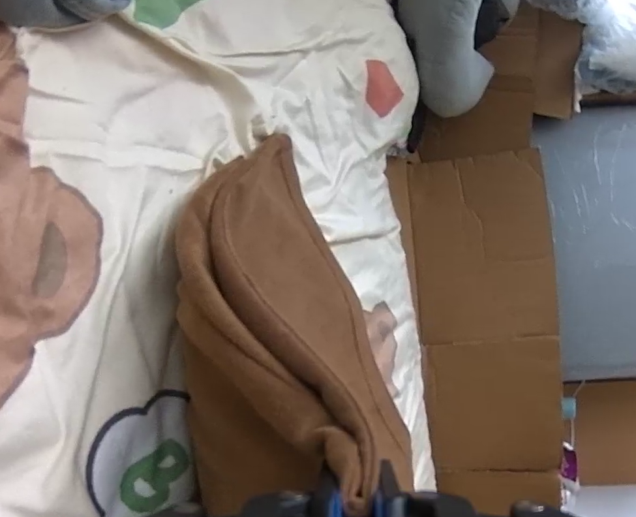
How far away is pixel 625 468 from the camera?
796mm

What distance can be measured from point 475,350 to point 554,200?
256mm

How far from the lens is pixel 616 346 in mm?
633

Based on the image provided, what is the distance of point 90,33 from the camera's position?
0.213 m

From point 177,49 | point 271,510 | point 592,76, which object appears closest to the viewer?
point 271,510

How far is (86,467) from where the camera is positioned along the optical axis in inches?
6.91

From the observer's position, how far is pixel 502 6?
1.855ft

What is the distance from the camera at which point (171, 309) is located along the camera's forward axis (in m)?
0.241

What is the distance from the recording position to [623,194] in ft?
2.007

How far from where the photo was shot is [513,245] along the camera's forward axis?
0.647 meters

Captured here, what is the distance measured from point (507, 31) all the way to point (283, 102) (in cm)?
46.4

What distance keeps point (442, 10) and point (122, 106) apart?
1.227 ft

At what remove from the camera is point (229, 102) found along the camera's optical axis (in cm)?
31.0

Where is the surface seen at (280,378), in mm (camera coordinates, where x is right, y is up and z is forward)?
(-13, -40, 156)

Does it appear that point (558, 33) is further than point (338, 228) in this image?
Yes

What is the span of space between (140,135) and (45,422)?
15.3 centimetres

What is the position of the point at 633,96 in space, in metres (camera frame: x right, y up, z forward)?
(0.458, 0.269, 0.583)

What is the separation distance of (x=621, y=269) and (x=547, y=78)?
30.5cm

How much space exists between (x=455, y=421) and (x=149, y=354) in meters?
0.556

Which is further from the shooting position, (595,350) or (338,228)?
(595,350)

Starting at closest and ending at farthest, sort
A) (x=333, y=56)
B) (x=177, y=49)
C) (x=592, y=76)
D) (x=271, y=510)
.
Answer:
(x=271, y=510) < (x=177, y=49) < (x=333, y=56) < (x=592, y=76)

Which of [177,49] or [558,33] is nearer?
[177,49]

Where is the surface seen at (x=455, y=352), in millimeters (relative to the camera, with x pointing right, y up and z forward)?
(198, -132, 666)
